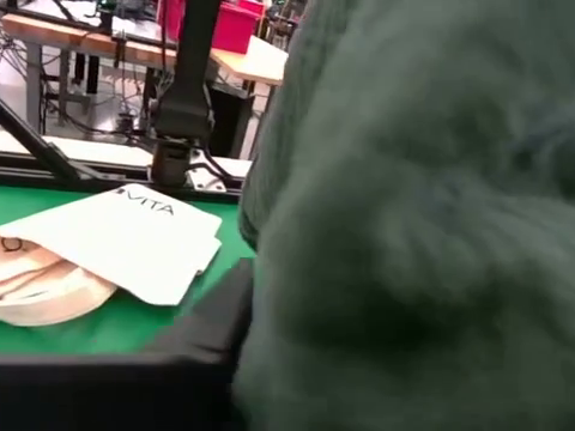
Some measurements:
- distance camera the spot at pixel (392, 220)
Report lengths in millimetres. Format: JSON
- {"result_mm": 62}
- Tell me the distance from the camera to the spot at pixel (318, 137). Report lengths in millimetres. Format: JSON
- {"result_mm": 70}
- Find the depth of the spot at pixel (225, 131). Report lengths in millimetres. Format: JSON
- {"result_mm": 2615}
